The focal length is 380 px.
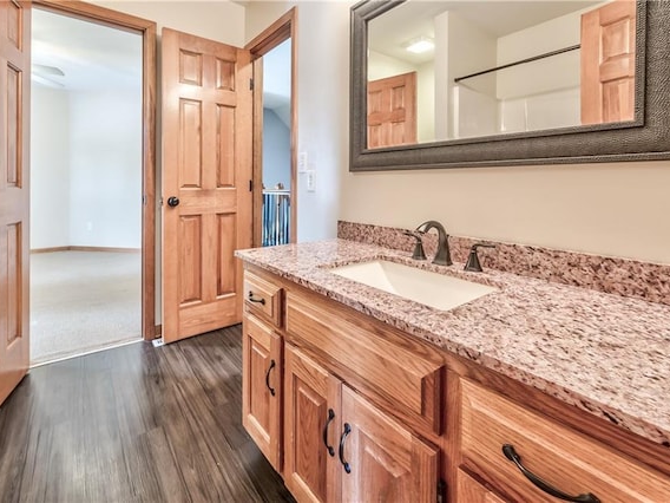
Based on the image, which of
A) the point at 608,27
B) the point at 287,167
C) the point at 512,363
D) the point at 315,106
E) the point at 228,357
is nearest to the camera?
the point at 512,363

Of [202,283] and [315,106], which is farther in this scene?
[202,283]

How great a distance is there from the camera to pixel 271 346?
4.09ft

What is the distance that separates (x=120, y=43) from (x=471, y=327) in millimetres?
4767

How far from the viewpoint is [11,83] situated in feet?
5.99

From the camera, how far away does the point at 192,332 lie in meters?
2.68

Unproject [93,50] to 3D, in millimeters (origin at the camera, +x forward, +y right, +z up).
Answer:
(4184, -2679, 2234)

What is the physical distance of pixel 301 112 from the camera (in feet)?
7.06

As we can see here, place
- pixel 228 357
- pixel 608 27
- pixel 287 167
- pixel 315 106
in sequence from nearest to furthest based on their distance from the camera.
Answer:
pixel 608 27, pixel 315 106, pixel 228 357, pixel 287 167

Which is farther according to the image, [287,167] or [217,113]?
[287,167]

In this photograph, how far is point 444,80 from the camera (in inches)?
52.8

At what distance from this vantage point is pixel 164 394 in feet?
6.38

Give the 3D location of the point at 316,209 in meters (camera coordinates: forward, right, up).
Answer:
(2.06, -0.10, 0.23)

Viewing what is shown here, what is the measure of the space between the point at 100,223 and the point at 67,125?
1.58 metres

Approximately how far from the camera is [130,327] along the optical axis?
2855 millimetres

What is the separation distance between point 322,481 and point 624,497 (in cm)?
79

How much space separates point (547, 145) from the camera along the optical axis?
1.04 metres

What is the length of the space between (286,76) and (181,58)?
2.77 meters

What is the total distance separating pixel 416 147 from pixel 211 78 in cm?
188

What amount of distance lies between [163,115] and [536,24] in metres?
2.18

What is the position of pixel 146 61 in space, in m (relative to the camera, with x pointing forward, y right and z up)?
(2.47, -1.23, 1.24)

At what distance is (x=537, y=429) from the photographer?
532mm

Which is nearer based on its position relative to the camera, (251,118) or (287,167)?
(251,118)
